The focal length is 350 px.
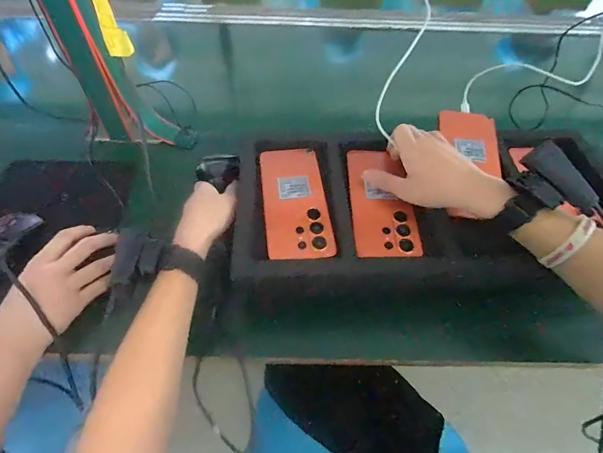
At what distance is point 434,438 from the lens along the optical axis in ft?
1.67

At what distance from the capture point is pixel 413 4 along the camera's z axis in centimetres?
134.6

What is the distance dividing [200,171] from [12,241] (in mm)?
256

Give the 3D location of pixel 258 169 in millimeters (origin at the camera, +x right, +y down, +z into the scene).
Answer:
(-57, -78, 467)

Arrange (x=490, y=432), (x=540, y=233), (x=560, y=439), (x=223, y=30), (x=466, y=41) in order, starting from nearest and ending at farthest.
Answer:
(x=540, y=233) < (x=560, y=439) < (x=490, y=432) < (x=466, y=41) < (x=223, y=30)

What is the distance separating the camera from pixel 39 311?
38.8 cm

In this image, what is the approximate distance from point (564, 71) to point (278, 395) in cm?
146.8

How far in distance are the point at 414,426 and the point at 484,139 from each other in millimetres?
406

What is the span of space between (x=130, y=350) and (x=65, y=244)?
0.20 meters

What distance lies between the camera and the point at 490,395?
89.6 cm

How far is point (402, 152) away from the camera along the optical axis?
42.7 centimetres

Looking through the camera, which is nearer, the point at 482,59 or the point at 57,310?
the point at 57,310

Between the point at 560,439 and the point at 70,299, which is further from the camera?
the point at 560,439

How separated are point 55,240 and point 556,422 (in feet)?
3.39

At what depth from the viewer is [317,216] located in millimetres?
429

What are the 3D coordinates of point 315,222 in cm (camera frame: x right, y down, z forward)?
(1.6, -0.7, 42.3)

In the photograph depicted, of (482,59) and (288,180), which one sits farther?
(482,59)

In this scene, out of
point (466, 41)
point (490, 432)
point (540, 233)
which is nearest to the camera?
point (540, 233)

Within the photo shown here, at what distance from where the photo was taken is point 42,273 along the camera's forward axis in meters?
0.39

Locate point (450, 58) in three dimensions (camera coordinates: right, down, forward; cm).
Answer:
(58.7, -66.4, 135.6)

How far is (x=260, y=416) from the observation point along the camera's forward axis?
0.57 meters

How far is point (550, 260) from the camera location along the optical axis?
0.37 meters

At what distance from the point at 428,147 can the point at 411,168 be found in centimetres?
3.4
